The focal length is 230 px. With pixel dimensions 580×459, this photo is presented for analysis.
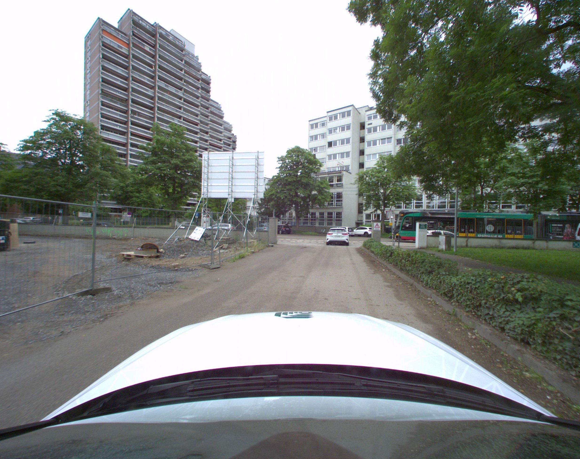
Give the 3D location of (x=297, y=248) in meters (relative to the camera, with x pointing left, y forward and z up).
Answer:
(-0.47, 14.34, -1.18)

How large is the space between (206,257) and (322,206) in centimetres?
2993

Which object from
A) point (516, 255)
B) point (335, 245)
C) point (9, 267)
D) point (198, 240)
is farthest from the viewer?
point (335, 245)

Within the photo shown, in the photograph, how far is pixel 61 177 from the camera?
73.7 feet

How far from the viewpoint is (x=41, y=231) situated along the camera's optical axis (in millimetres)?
20686

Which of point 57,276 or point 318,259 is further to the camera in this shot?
point 318,259

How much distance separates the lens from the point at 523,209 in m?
18.4

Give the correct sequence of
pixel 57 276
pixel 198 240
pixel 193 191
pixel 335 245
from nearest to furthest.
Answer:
pixel 57 276 < pixel 198 240 < pixel 335 245 < pixel 193 191

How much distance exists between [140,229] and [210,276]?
16.0m

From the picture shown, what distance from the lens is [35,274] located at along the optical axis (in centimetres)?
657

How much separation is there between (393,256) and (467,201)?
119 ft

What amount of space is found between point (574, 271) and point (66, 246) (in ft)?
73.9

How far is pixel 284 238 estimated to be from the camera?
24968mm

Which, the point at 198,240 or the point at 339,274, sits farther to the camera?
the point at 198,240

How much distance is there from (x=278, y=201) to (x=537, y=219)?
30442mm

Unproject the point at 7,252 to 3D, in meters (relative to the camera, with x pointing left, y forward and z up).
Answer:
(12.85, 10.46, -1.04)

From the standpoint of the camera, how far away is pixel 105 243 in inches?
628

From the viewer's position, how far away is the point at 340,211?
43488 mm

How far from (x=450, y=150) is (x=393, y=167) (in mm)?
2508

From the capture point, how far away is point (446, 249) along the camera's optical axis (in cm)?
1322

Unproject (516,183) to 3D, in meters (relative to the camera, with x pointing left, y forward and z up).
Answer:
(-18.28, 18.30, 3.69)

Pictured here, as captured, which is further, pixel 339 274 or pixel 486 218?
pixel 486 218

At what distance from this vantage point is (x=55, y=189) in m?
22.0
